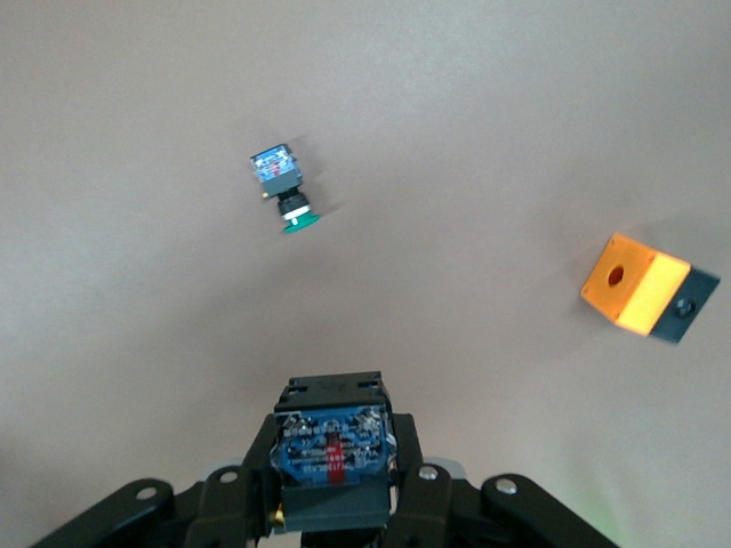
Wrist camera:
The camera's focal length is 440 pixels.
In the depth comparison of the red button at (331, 448) and the spot at pixel (400, 140), the closer one is the red button at (331, 448).
Between the spot at pixel (225, 59) and the spot at pixel (123, 381), the greater distance from the camera belongs to the spot at pixel (123, 381).
In this photo, of the spot at pixel (240, 79) and the spot at pixel (623, 379), the one closer to the camera is the spot at pixel (240, 79).
The spot at pixel (540, 403) lies at roughly 51 cm from the camera.
